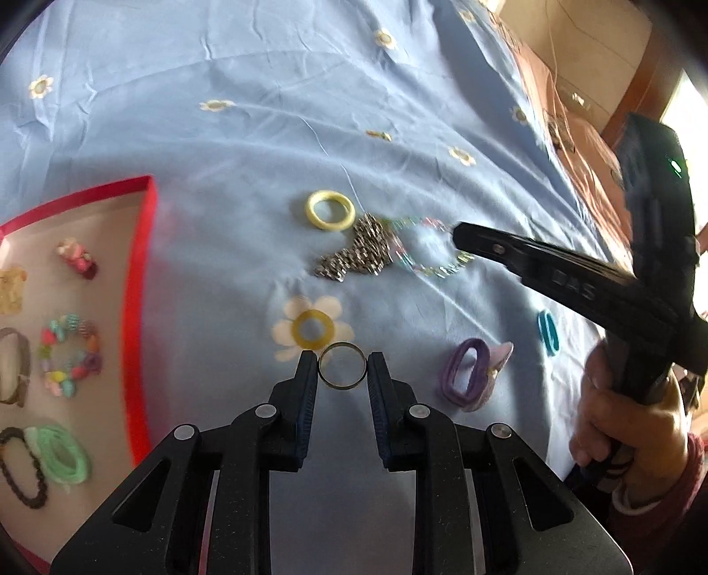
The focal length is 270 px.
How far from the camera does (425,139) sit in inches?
12.93

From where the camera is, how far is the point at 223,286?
0.16 metres

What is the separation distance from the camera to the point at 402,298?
0.18m

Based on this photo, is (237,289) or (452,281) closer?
(237,289)

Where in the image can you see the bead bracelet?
[424, 261]

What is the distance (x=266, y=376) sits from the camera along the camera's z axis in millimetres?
136

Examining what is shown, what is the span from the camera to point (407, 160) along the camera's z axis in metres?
0.26

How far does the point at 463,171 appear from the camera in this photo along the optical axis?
0.26 metres

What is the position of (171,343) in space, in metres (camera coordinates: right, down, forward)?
(-0.096, 0.030, 0.132)

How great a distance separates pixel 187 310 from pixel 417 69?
54.7 centimetres

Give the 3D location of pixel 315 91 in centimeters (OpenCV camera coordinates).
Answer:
(-3.7, -28.6, 31.5)

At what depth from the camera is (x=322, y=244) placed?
0.632 feet

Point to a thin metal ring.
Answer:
(343, 354)

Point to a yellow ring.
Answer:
(331, 210)

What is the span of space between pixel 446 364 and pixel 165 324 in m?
0.17

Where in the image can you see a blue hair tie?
(548, 332)

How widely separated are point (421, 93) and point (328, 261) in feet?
1.42

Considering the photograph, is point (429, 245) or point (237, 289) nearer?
point (237, 289)

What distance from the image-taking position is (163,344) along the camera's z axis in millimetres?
130

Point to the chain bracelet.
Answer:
(358, 254)

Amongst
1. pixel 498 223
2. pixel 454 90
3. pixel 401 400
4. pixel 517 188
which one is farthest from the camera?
pixel 454 90

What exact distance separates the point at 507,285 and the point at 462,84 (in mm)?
501

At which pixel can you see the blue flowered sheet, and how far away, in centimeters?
(221, 146), 20.9 centimeters
